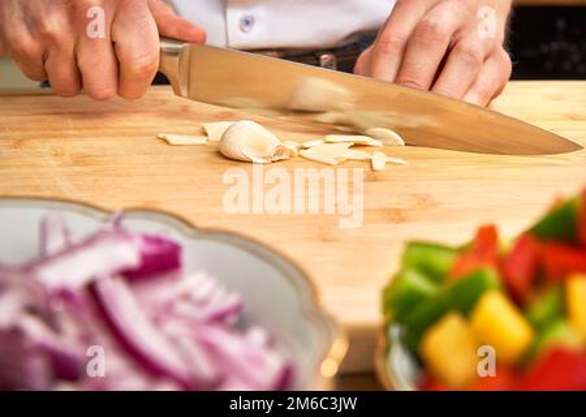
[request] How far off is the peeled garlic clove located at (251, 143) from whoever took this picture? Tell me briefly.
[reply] Looks like 69.6 centimetres.
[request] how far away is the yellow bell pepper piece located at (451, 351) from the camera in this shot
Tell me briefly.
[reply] Somewhere near 42.4 centimetres.
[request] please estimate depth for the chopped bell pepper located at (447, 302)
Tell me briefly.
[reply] About 43.0 centimetres from the camera.
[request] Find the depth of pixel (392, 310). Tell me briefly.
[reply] Approximately 45.3 centimetres.
